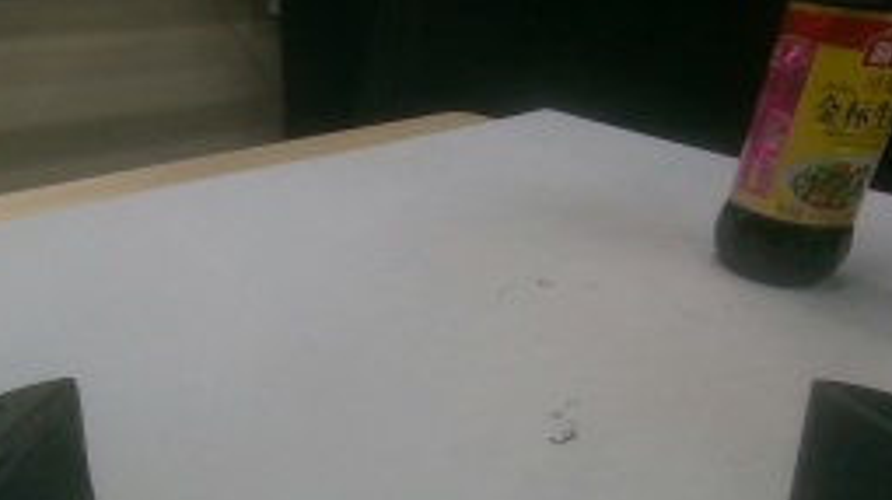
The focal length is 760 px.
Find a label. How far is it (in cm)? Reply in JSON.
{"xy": [848, 54], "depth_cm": 33.6}
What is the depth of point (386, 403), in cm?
27.9
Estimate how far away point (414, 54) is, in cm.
133.8
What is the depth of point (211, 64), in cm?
174.4
